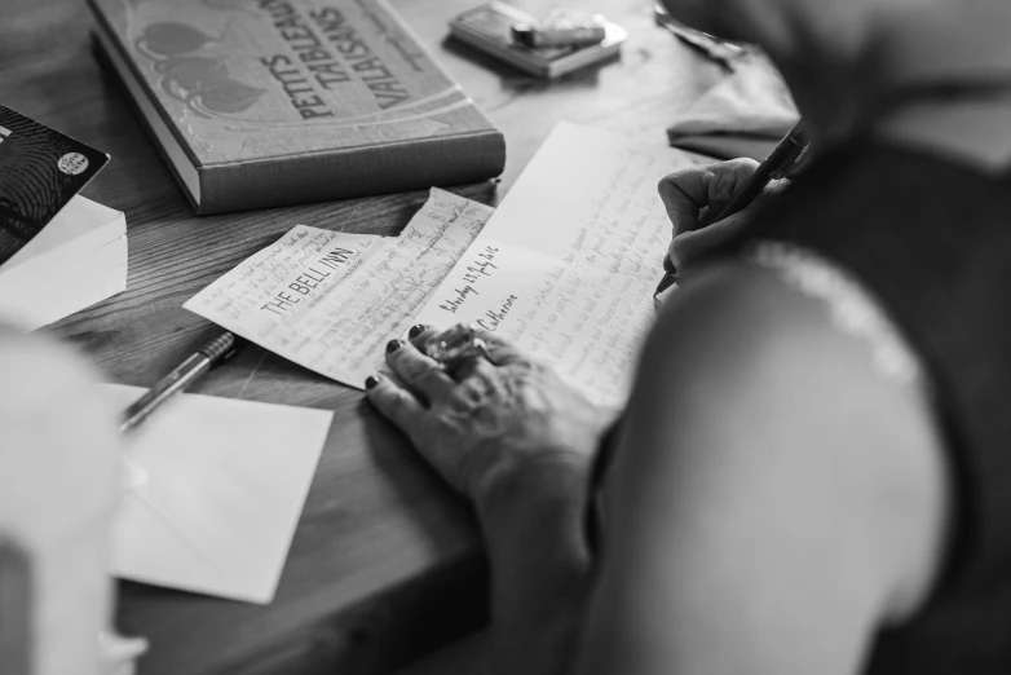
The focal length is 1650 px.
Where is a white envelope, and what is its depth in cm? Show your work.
Position in the image: (216, 493)
Edges: (149, 581), (278, 405)
Size in pixels = √((278 − 149)² + (581 − 405)²) = 218 px
True size ≈ 10.7 cm
Depth = focal length × true size / size in pixels = 1650 × 10.7 / 218 = 81.0 cm
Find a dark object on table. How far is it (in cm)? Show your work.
Position in the image: (561, 30)
Edges: (512, 35), (604, 26)
Size in pixels = √((604 − 512)² + (35 − 26)²) = 92 px
True size ≈ 6.9 cm
Depth = focal length × true size / size in pixels = 1650 × 6.9 / 92 = 123.8 cm
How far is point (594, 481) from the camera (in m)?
0.801
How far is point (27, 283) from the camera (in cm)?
90.6
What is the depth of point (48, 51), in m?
1.160
